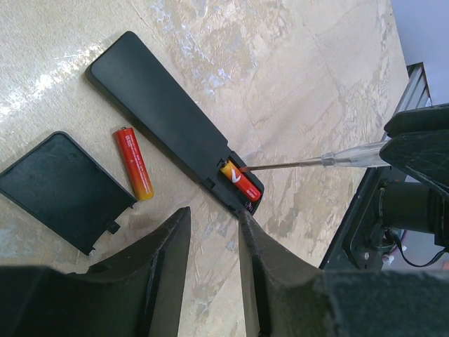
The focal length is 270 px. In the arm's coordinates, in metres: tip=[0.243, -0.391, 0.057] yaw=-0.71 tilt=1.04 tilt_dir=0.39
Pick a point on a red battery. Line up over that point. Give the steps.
Red battery: pixel (125, 137)
Spot straight below the gripper: (174, 208)
Offset right in the picture ≈ -0.037 m
Offset up in the picture ≈ 0.043 m
Picture right, in the arm's axes = (cos(yaw), sin(yaw)) = (cos(-0.71), sin(-0.71)) = (0.758, -0.652)
Picture up, in the arm's axes = (-sin(yaw), cos(yaw)) = (0.652, 0.758)
Move = offset right × picture right + offset up × picture up = -0.037 × (0.758, -0.652) + 0.043 × (0.652, 0.758) = (0.000, 0.057) m
New position = tip + move = (0.243, -0.391) + (0.000, 0.057) = (0.243, -0.334) m
Length of the move = √(0.000² + 0.057²) = 0.057 m
Lined up already (within 0.02 m)? 0.057 ≥ 0.02, so no
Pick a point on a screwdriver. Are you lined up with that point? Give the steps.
Screwdriver: pixel (363, 156)
Spot straight below the gripper: (174, 208)
Offset right in the picture ≈ 0.056 m
Offset up in the picture ≈ 0.031 m
Picture right, in the arm's axes = (cos(yaw), sin(yaw)) = (cos(-0.71), sin(-0.71)) = (0.758, -0.652)
Picture up, in the arm's axes = (-sin(yaw), cos(yaw)) = (0.652, 0.758)
Move = offset right × picture right + offset up × picture up = 0.056 × (0.758, -0.652) + 0.031 × (0.652, 0.758) = (0.063, -0.013) m
New position = tip + move = (0.243, -0.391) + (0.063, -0.013) = (0.306, -0.404) m
Length of the move = √(0.063² + (-0.013)²) = 0.064 m
Lined up (within 0.02 m)? 0.064 ≥ 0.02, so no
